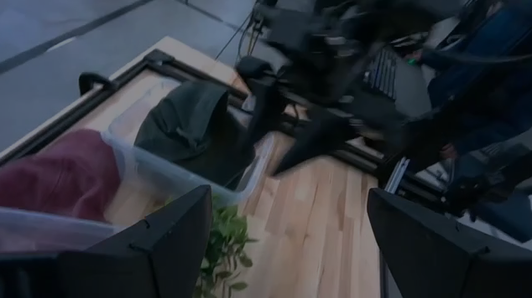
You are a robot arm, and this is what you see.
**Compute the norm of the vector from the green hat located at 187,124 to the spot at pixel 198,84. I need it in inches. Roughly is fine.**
3in.

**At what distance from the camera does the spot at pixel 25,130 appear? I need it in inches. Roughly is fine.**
56in.

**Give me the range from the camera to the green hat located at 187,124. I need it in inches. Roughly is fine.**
19in.

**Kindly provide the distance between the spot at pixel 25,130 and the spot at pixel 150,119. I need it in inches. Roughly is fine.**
55in.

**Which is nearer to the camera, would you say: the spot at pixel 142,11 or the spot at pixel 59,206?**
The spot at pixel 59,206.

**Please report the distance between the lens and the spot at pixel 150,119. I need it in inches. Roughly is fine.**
19in.

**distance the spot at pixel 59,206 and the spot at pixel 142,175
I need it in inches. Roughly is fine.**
5in.

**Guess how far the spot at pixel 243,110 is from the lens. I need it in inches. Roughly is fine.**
30in.

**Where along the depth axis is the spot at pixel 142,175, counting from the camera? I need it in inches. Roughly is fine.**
19in.

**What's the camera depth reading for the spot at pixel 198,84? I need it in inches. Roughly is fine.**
19in.

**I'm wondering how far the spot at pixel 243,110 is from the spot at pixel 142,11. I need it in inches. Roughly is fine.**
96in.

